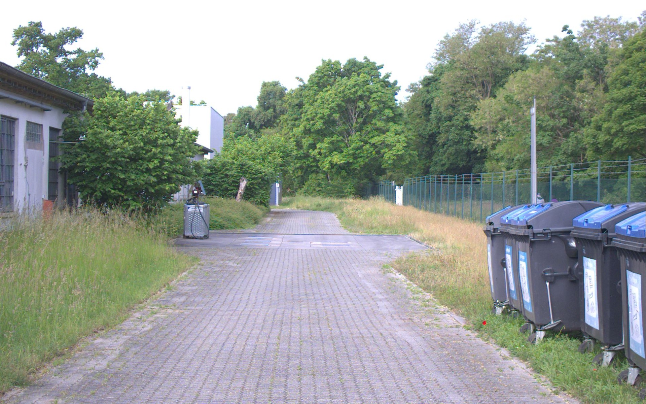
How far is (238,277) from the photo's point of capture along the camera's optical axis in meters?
22.1

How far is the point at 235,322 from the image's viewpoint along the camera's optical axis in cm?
1455

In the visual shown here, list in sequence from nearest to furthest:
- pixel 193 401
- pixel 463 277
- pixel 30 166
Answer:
pixel 193 401
pixel 463 277
pixel 30 166

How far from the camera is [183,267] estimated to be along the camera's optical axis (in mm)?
22987

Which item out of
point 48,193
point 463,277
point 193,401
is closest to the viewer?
point 193,401

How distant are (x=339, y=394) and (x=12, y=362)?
272 centimetres

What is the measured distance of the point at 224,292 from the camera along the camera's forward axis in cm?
1878

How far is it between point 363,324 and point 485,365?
12.7 feet

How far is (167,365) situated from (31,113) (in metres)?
18.5

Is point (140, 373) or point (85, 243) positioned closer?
point (140, 373)

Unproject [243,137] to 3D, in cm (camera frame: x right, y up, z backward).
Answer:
(-516, 398, -7700)

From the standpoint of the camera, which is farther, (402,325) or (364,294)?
(364,294)

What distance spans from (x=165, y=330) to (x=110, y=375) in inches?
133

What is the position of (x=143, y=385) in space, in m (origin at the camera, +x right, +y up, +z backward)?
(-1.46, -1.53, -9.47)

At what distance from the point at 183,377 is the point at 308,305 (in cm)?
733

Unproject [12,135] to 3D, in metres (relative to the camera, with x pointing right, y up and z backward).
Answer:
(-7.12, 1.44, -26.66)

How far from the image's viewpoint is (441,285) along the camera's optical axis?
20.2m

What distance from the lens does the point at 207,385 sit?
9.52 m

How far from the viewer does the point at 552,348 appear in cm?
1083

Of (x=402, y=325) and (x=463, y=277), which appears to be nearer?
(x=402, y=325)

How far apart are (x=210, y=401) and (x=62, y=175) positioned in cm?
2412

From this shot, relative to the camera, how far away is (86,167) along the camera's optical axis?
3111cm

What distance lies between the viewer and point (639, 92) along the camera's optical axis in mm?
61006
